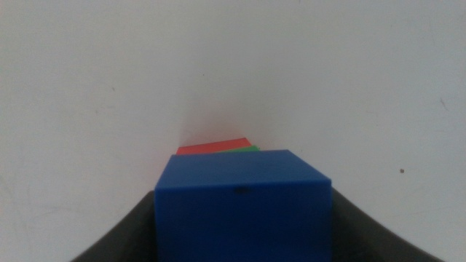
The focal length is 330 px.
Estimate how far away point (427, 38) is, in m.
0.262
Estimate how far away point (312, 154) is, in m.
0.257
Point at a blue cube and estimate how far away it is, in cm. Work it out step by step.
Location: (243, 202)
Opposite edges: (155, 205), (330, 205)
Size in the image = 330 − 155 = 175 px
Actual size ≈ 5.5 cm
Depth = focal length × actual size ÷ size in the image = 330 × 5.5 ÷ 175 = 10.4 cm
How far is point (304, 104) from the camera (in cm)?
25.4
